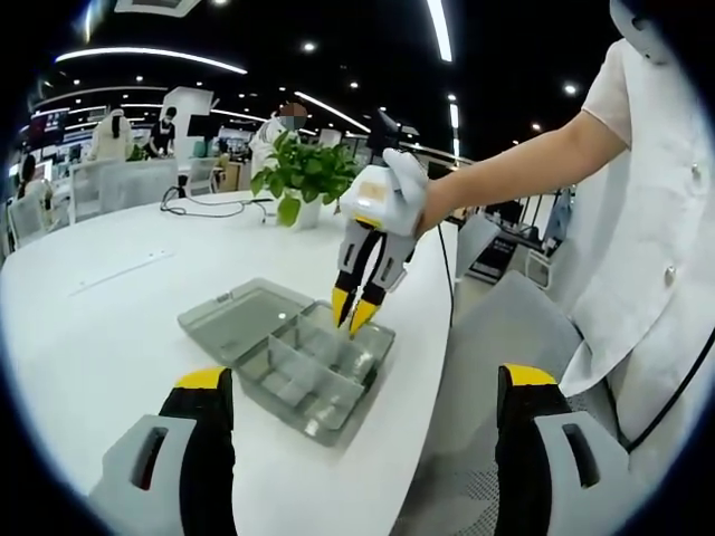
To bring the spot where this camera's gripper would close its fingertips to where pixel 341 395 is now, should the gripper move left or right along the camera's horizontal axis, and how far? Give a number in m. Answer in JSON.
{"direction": "left", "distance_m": 0.025}

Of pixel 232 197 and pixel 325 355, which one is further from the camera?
pixel 232 197

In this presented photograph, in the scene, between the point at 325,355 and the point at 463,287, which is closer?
the point at 325,355

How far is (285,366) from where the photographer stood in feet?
0.758

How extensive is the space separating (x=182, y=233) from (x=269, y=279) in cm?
35.4

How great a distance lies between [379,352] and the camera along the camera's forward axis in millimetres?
253

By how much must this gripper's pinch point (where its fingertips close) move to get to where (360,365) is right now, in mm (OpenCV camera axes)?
(-6, 56, 139)

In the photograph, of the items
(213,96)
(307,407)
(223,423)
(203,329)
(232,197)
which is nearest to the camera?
(223,423)

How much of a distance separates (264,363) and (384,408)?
0.466 feet

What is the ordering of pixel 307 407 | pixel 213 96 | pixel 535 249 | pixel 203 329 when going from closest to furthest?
pixel 307 407
pixel 203 329
pixel 535 249
pixel 213 96

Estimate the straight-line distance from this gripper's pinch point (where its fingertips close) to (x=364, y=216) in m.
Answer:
0.133

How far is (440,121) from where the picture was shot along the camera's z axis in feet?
13.785

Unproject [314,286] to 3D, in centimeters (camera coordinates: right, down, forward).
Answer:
(-9.2, 3.7, 43.9)

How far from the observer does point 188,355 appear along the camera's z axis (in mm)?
210

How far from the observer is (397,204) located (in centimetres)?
19.6

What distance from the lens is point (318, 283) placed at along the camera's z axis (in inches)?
17.83

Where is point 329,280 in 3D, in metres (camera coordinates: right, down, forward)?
(-0.068, 0.028, 0.469)

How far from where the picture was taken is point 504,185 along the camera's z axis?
0.225m

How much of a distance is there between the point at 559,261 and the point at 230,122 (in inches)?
251.20

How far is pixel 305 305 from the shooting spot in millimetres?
324

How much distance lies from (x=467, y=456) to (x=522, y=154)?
0.329 m

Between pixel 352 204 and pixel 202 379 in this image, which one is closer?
pixel 202 379

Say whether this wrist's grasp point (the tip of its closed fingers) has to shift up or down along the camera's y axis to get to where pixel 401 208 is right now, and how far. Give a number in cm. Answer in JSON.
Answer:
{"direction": "up", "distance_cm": 11.0}

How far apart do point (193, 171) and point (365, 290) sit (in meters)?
2.823

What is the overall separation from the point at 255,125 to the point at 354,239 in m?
5.773

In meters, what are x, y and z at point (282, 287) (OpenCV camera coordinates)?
(-0.123, 0.032, 0.345)

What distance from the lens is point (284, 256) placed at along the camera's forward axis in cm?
52.6
